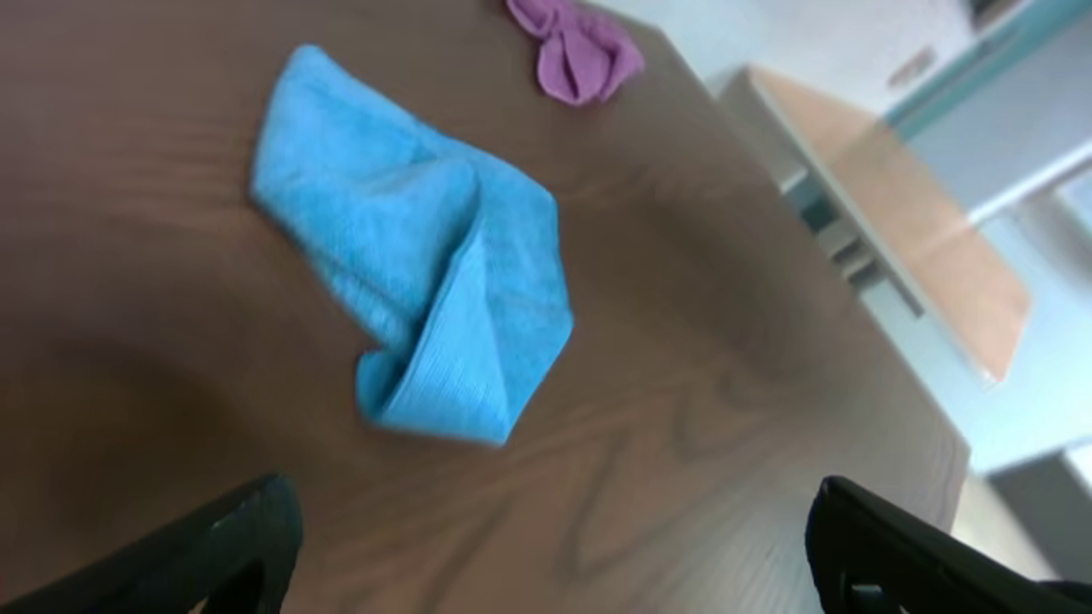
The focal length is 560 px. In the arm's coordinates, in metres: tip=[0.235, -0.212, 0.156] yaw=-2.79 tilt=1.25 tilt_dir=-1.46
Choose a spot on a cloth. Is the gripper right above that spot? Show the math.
Cloth: pixel (422, 224)
Spot straight below the gripper: below the picture
Offset right in the picture ≈ 0.004 m
Offset up in the picture ≈ 0.198 m
Picture right, in the arm's axes = (cos(yaw), sin(yaw)) = (cos(-2.79), sin(-2.79)) = (-0.939, -0.344)
Picture up, in the arm's axes = (-sin(yaw), cos(yaw)) = (0.344, -0.939)
Move = offset right × picture right + offset up × picture up = 0.004 × (-0.939, -0.344) + 0.198 × (0.344, -0.939) = (0.064, -0.187) m
Target = tip + move = (0.235, -0.212) + (0.064, -0.187) = (0.299, -0.399) m
Distance to move = √(0.064² + (-0.187)²) = 0.198 m
Lined up (within 0.02 m)? 0.198 ≥ 0.02, so no
